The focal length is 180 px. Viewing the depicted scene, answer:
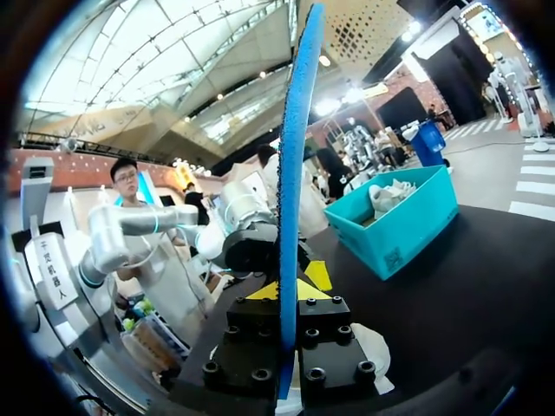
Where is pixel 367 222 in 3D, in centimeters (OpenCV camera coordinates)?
(30.3, 3.6, 67.0)

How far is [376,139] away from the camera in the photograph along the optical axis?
4204 mm

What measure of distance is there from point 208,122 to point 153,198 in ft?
18.54

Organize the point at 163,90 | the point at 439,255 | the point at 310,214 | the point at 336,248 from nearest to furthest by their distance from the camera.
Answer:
the point at 439,255
the point at 336,248
the point at 310,214
the point at 163,90

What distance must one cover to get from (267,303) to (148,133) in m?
6.20

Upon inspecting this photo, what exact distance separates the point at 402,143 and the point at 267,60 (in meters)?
5.03

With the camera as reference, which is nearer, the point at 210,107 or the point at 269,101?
the point at 210,107

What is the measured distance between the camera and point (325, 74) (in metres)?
5.35

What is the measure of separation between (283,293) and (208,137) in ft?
24.33

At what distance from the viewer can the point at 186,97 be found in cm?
394.7

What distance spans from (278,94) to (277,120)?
1.17 meters

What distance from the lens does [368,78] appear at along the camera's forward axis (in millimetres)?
5042

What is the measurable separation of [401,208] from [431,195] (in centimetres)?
10.3

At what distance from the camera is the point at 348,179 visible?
1771mm

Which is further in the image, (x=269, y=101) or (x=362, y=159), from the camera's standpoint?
(x=269, y=101)

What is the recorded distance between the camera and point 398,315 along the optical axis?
24.4 cm

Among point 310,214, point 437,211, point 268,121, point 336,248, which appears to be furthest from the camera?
point 268,121

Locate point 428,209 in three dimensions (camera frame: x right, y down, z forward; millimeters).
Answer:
(318, -9, 330)

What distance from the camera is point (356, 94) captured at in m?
5.23

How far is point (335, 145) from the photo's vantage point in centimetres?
639.6

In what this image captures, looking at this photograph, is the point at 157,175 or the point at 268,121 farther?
the point at 268,121

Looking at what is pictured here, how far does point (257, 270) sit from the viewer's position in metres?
0.29

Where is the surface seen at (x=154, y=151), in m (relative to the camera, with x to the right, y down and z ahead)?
(-4.482, -2.060, 4.597)
